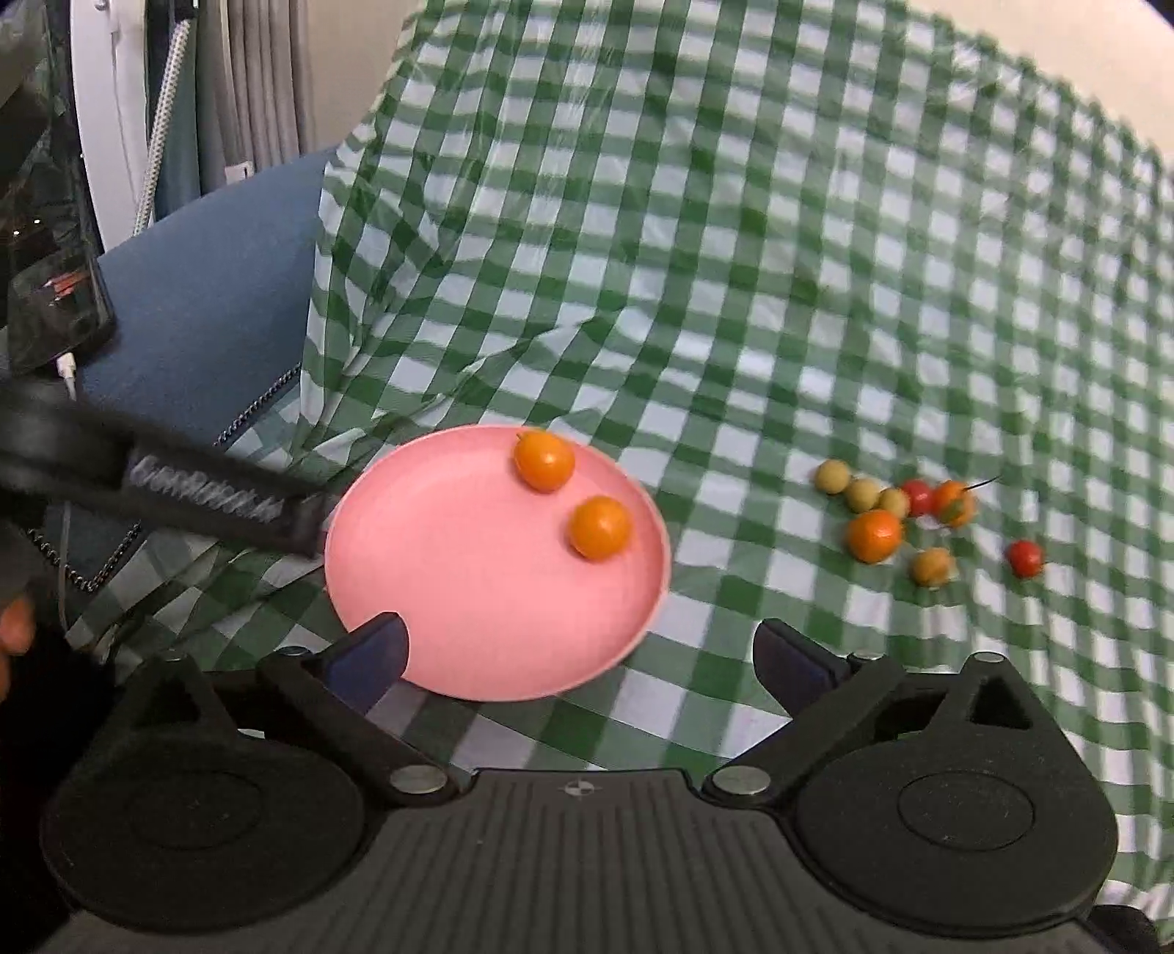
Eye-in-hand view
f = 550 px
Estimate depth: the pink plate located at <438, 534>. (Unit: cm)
About 32.9cm from the camera.
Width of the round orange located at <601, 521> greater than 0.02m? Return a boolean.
True
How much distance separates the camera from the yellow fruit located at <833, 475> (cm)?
About 38.8cm.
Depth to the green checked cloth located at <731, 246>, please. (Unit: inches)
Close to 19.3in.
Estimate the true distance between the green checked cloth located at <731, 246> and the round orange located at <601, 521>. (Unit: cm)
~34.1cm
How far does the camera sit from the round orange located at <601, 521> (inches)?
I'd say 12.4in.
